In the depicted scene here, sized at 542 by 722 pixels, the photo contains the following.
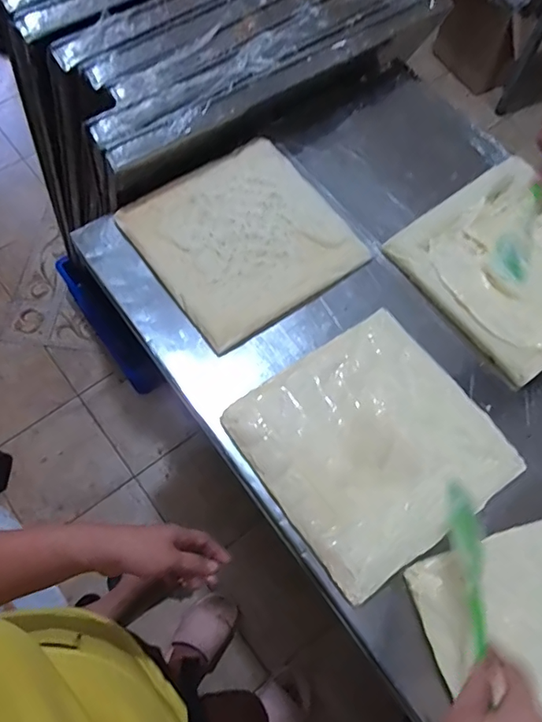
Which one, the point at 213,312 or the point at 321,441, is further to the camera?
the point at 213,312

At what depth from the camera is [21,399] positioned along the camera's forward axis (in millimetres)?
1414

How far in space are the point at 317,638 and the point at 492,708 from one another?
94.4cm

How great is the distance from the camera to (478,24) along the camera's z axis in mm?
1770

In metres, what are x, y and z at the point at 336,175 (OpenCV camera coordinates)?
(0.093, -0.262, 0.729)

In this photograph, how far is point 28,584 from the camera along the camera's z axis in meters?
0.403

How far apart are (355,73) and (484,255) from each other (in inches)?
14.79

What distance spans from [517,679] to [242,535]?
1.019m

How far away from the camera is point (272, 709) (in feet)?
3.424

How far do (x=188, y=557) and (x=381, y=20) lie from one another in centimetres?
80.1

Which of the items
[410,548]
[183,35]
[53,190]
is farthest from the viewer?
[53,190]

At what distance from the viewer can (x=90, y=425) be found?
1375mm

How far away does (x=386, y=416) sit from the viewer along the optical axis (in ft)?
1.859

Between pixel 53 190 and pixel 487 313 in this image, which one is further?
pixel 53 190

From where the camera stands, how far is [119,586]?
1.121 meters

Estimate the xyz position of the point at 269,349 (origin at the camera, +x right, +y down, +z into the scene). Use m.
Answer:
(-0.002, -0.013, 0.626)

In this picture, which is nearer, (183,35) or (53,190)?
(183,35)

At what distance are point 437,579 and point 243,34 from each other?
750 mm

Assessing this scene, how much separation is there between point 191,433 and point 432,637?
1.001 meters

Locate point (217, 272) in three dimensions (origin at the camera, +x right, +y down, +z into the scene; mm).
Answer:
(-69, -111, 641)

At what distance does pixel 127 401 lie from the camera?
1.403 metres

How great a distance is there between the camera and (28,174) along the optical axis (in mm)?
1765

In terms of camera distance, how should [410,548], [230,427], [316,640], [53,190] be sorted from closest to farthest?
[410,548] → [230,427] → [53,190] → [316,640]
